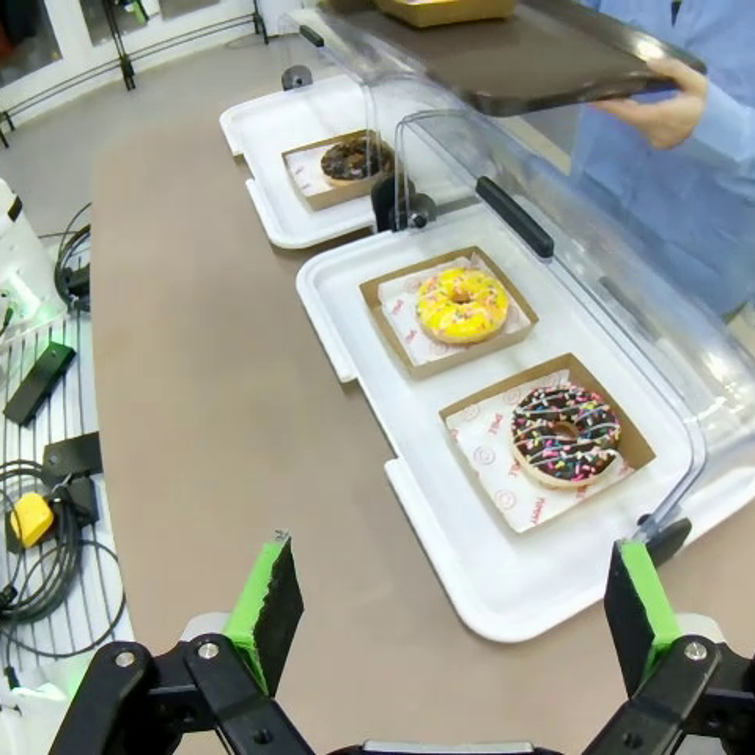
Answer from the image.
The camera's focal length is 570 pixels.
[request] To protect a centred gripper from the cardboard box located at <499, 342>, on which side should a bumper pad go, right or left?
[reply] right
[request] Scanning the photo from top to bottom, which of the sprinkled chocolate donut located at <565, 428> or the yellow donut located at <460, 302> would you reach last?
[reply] the sprinkled chocolate donut
